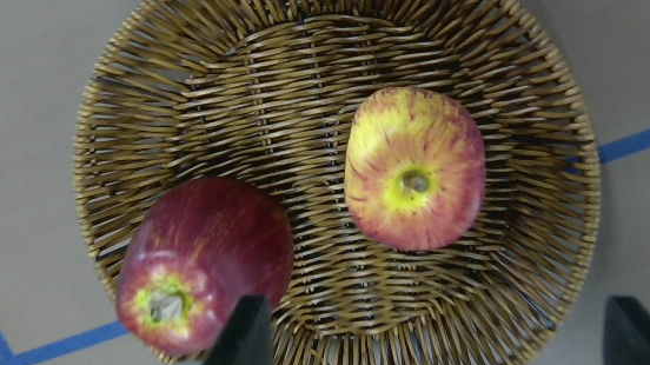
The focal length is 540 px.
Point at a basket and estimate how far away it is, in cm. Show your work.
Location: (239, 72)
Edges: (74, 170), (598, 170)
Size in the image = 598 - 74 = 524 px
Physical size ~ 24.4 cm
Distance = focal length * physical size / size in the image = 540 * 24.4 / 524 = 25.1 cm
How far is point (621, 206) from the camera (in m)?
0.291
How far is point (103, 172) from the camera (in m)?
0.267
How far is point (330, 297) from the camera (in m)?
0.303
